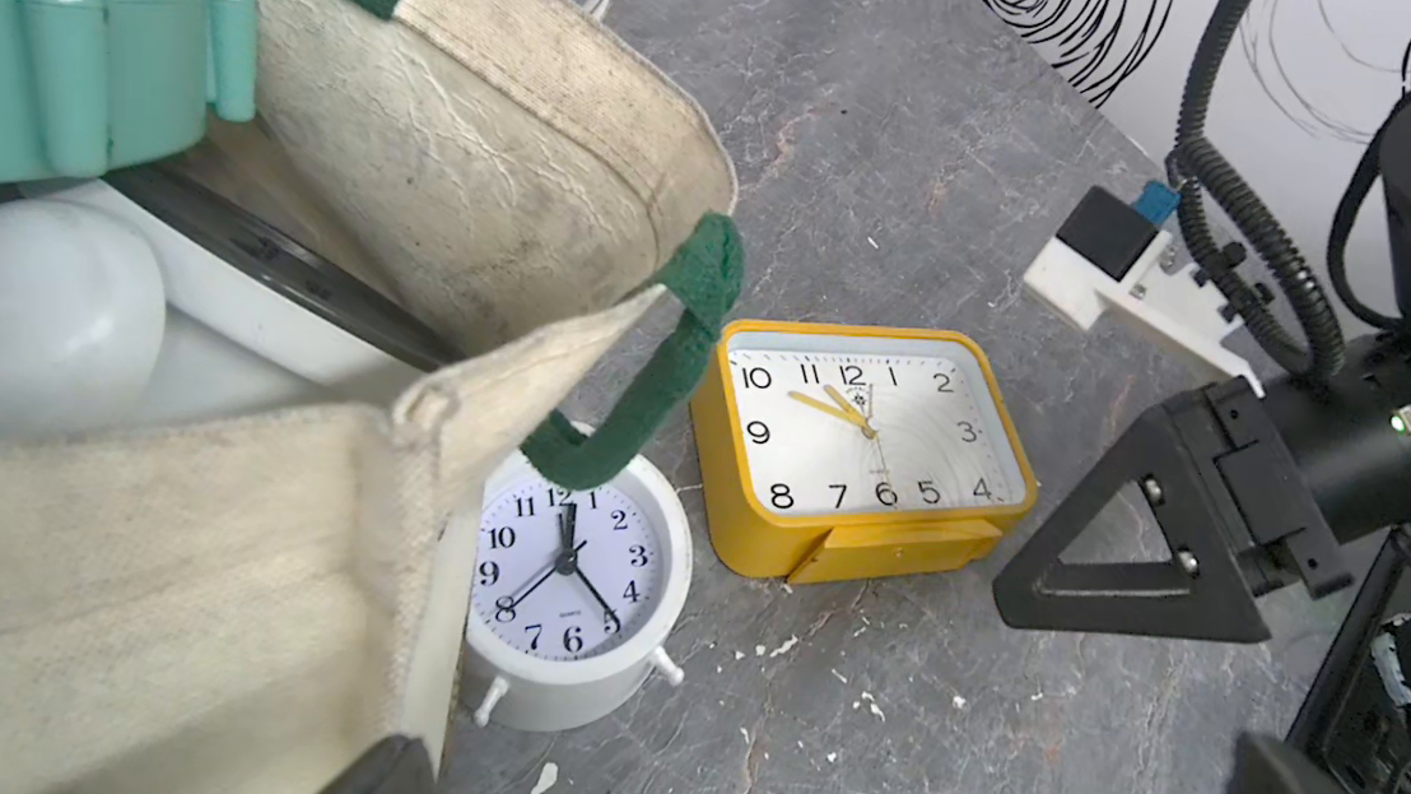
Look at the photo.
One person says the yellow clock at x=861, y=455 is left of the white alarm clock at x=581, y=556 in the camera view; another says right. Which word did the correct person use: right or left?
right
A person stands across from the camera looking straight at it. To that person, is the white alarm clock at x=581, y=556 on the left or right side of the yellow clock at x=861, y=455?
right
